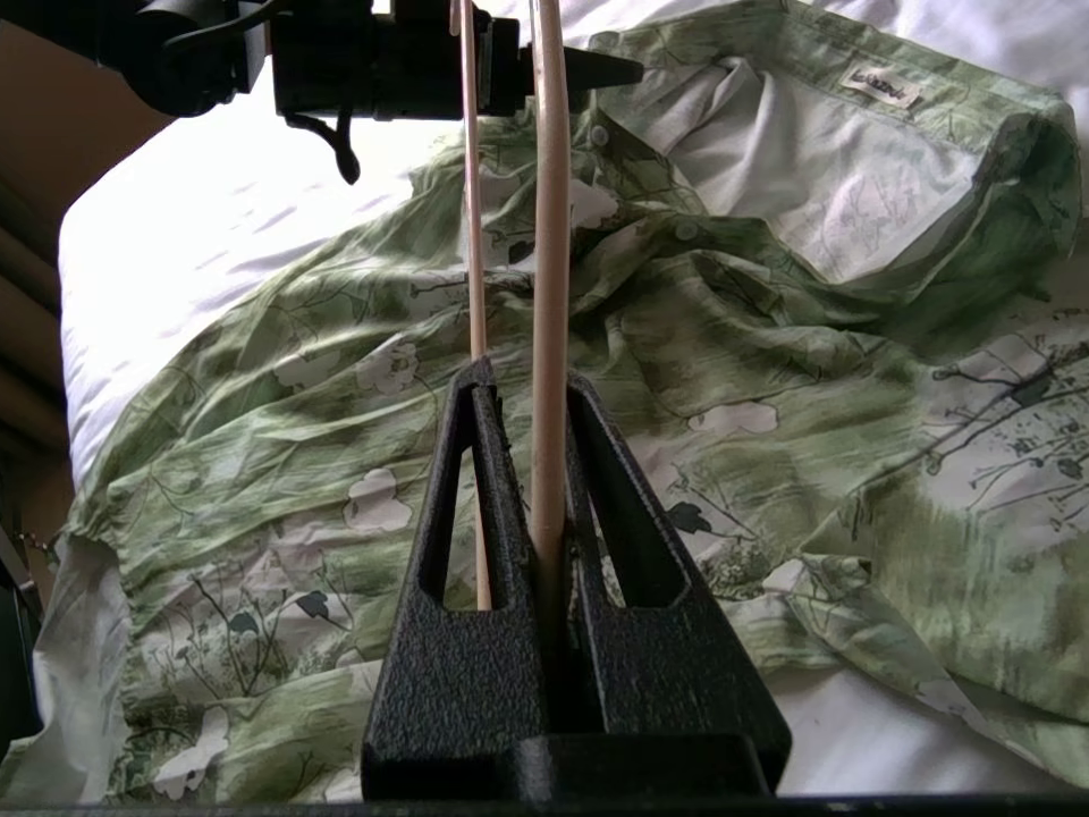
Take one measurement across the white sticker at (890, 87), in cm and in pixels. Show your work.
Real span ≈ 4.5 cm
Edges: (847, 70), (916, 98)
Apparent span = sqrt((916 - 847)^2 + (98 - 70)^2) = 74 px
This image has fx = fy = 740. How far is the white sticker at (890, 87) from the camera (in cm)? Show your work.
Distance = focal length * real span / apparent span = 740 * 4.5 / 74 = 45.0 cm
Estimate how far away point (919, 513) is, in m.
0.309
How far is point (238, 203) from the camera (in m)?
0.683
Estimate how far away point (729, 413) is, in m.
0.371
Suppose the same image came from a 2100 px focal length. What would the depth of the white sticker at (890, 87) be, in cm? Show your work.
Distance = focal length * real span / apparent span = 2100 * 4.5 / 74 = 127.7 cm
